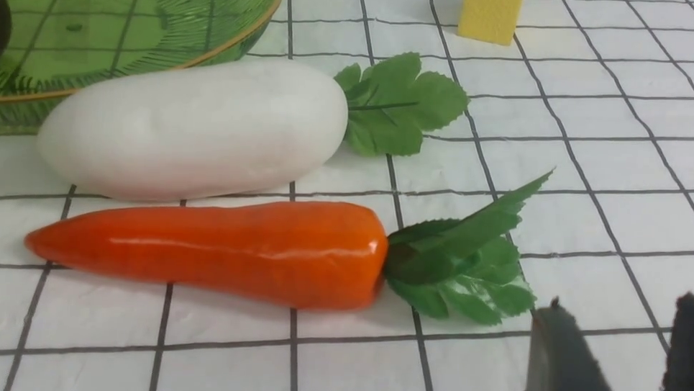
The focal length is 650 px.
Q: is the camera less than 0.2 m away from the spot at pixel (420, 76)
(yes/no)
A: no
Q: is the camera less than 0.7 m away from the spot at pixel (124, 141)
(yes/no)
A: yes
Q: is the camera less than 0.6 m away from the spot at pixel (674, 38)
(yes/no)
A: yes
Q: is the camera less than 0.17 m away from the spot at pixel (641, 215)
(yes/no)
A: no
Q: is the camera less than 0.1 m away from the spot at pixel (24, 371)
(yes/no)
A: no
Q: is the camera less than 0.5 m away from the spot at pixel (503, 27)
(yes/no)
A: yes
